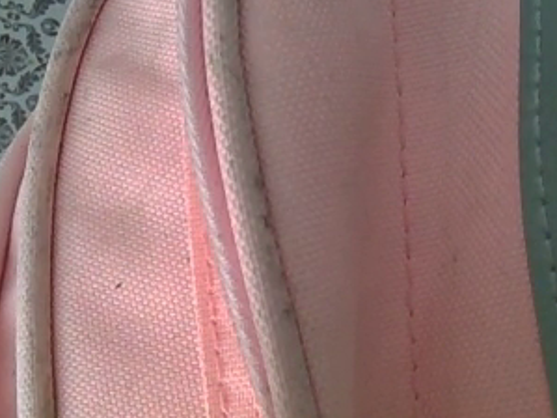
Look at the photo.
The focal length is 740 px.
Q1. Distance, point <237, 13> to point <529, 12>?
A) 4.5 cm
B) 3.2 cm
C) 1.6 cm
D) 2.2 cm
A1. A

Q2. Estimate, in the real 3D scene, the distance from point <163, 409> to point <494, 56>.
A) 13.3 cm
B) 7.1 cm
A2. B

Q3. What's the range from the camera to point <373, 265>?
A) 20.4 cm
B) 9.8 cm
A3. B

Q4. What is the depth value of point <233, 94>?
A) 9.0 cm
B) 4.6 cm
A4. A

